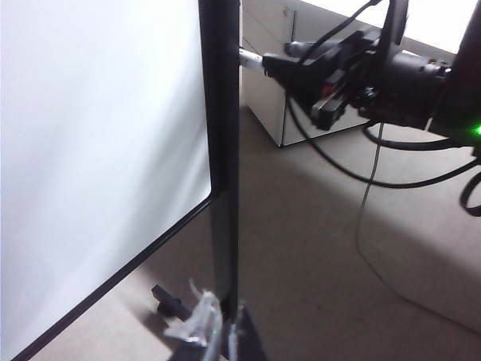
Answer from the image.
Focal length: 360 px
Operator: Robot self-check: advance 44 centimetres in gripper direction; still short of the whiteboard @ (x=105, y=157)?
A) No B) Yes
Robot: A) No
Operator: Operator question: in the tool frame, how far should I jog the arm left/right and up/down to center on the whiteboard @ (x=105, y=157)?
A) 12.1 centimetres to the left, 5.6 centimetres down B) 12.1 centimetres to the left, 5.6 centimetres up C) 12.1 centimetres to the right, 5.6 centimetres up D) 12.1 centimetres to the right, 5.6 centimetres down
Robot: A) 12.1 centimetres to the left, 5.6 centimetres down
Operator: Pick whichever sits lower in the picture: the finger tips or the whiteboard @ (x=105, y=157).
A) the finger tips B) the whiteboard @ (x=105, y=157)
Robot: A) the finger tips
